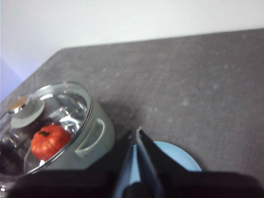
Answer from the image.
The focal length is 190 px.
To center the orange pumpkin at x=51, y=142 on the tool axis, the gripper moves 16.3 cm left and 13.8 cm down.
The depth of the orange pumpkin at x=51, y=142 is 36.2 cm.
